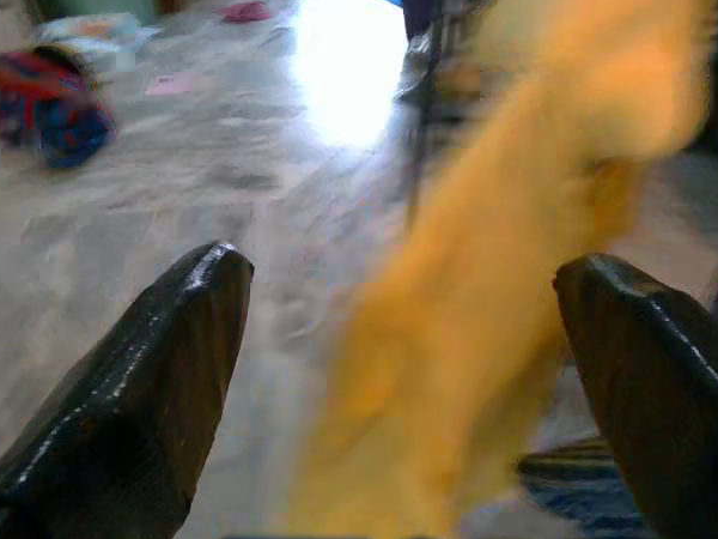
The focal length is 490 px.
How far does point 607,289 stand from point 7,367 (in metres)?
1.105

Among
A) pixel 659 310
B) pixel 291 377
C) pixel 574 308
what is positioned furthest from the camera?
pixel 291 377

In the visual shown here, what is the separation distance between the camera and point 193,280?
0.254 feet

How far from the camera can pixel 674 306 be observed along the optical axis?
0.072 metres

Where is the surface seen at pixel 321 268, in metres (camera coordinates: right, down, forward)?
(-0.085, -0.002, 1.093)

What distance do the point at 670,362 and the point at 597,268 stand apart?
26 mm

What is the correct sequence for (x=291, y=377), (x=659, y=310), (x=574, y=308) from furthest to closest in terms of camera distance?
(x=291, y=377) → (x=574, y=308) → (x=659, y=310)

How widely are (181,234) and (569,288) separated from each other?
1154 mm

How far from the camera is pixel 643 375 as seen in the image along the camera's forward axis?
7.1 cm

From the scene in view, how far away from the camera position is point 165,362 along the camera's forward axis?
0.212ft

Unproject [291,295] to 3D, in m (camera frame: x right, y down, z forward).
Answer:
(-0.145, 0.055, 1.044)

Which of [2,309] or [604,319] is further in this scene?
[2,309]

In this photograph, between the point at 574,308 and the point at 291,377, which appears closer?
the point at 574,308

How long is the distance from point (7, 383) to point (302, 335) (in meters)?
0.540

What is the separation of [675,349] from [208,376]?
6.9cm

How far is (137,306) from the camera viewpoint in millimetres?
73

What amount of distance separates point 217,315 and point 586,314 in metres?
0.066

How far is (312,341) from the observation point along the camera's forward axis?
974 mm

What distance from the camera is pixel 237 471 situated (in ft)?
2.721

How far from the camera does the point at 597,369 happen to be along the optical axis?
0.275 ft

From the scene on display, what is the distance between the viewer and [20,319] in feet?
3.215

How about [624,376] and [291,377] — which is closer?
[624,376]

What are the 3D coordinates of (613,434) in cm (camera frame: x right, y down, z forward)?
(4.2, 2.7, 8.0)
